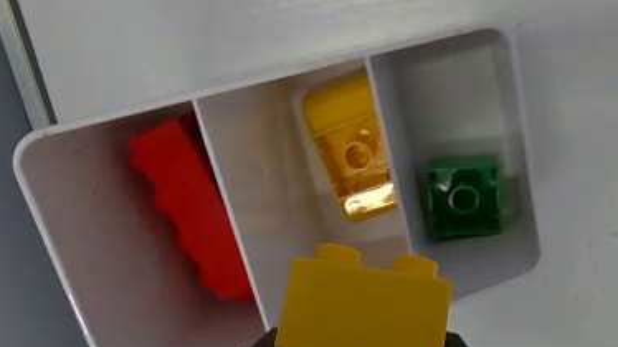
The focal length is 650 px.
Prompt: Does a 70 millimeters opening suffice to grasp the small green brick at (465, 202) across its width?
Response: Yes.

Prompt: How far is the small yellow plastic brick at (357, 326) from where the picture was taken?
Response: The camera is 121 millimeters from the small yellow plastic brick at (357, 326).

